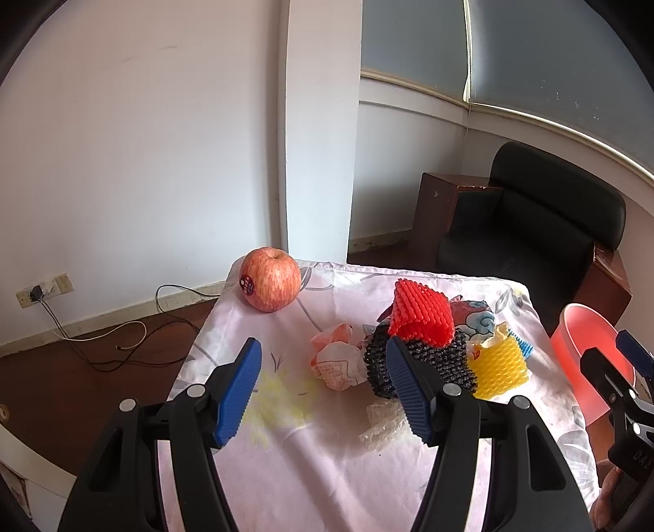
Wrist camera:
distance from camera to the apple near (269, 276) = 29.6 centimetres
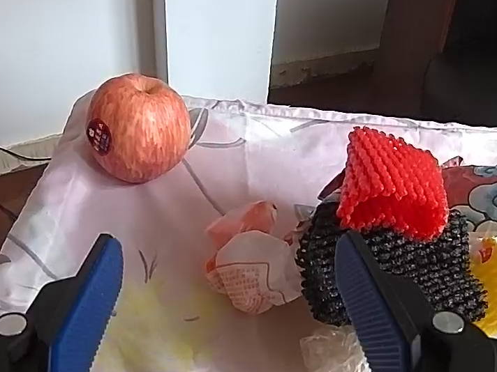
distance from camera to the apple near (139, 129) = 30.1 centimetres
